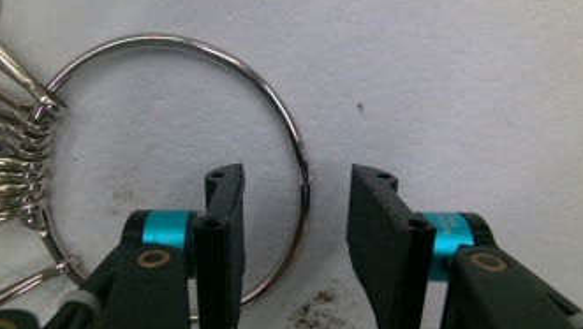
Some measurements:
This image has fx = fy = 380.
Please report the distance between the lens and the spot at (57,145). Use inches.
4.3
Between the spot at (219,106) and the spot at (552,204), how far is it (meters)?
0.103
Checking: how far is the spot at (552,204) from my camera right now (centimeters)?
12.0
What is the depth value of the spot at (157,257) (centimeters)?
6.6
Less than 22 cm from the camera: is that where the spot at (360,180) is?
Yep.
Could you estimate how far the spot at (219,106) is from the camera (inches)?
4.3
